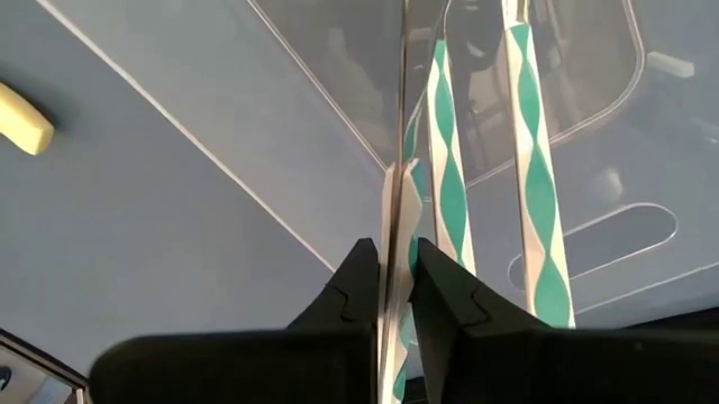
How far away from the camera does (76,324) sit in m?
0.274

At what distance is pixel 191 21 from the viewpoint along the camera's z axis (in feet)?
0.497

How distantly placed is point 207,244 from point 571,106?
0.677ft

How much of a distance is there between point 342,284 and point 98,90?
16.6cm

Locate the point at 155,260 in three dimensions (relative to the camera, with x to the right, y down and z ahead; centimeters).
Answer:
(-12.9, 3.8, 23.1)

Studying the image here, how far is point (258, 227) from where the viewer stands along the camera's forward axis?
0.692 ft

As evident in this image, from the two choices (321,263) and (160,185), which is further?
(321,263)

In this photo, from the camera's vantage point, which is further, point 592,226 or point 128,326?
point 128,326

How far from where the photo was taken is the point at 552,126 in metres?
0.168

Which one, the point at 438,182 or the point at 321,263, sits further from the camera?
the point at 321,263

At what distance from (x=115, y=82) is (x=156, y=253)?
0.349 ft

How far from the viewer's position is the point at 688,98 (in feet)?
0.521

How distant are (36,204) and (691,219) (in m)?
0.365

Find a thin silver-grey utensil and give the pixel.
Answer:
[391, 213]

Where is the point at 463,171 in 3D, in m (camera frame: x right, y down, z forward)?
(0.052, -0.015, 0.183)

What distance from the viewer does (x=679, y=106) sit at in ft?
0.527

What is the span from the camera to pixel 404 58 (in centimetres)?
15.6

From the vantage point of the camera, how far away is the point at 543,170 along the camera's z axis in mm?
116
